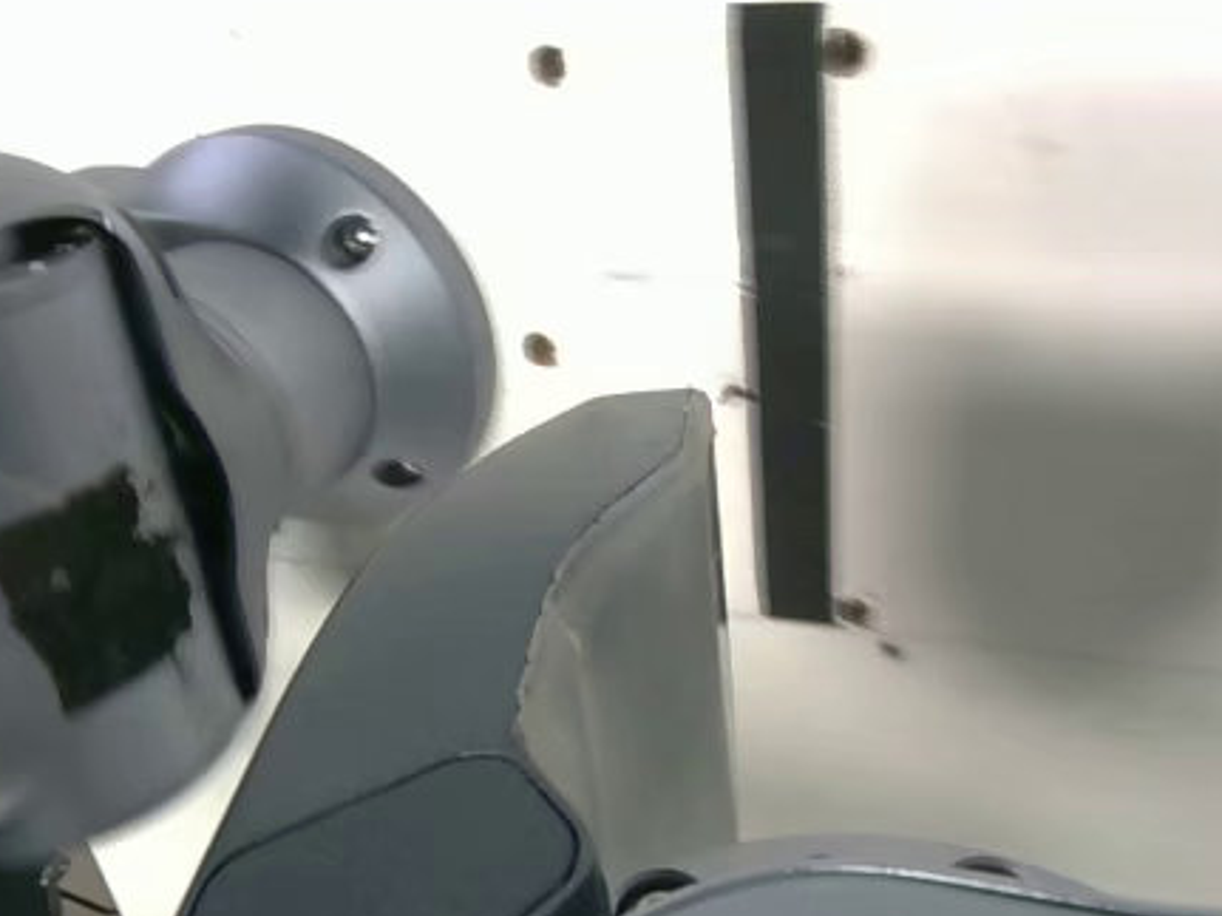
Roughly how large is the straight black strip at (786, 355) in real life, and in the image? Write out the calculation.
True size ≈ 14.8 cm
Endpoints: (774, 4), (796, 619)
Size in the image = √((796 - 774)² + (619 - 4)²) = 615 px
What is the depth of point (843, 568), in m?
0.280
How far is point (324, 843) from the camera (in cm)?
7.0
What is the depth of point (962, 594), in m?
0.274
